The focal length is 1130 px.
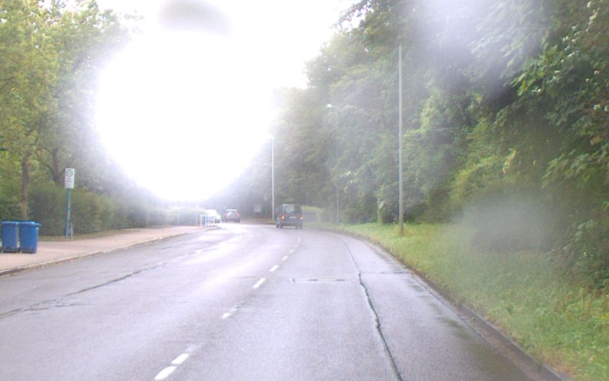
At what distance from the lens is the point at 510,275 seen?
17.9m

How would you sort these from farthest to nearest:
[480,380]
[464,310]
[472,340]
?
1. [464,310]
2. [472,340]
3. [480,380]

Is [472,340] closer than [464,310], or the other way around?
[472,340]

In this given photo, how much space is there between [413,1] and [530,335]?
9252 millimetres

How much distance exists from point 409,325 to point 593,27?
15.2 ft

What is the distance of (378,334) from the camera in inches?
540

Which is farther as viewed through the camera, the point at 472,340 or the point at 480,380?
the point at 472,340

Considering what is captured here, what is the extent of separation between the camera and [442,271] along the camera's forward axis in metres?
21.6

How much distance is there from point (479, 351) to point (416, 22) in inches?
290

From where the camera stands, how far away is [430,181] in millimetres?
59050

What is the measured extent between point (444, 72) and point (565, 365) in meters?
9.20

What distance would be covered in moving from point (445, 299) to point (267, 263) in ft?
37.7

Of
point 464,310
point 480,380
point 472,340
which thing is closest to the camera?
point 480,380

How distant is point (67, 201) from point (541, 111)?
45.1 m

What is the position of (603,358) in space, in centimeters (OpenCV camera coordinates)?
(256, 138, 960)

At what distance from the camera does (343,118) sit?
240ft

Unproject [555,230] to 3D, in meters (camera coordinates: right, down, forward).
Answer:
(4.78, 0.72, 21.28)

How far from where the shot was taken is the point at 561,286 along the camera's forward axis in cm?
1523

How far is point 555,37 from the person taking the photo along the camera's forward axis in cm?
1321

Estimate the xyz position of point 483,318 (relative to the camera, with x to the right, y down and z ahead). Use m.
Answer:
(2.47, 1.67, 15.47)

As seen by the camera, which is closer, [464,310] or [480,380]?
[480,380]

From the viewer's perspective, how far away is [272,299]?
18.5 m

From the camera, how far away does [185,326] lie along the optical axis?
46.2 ft
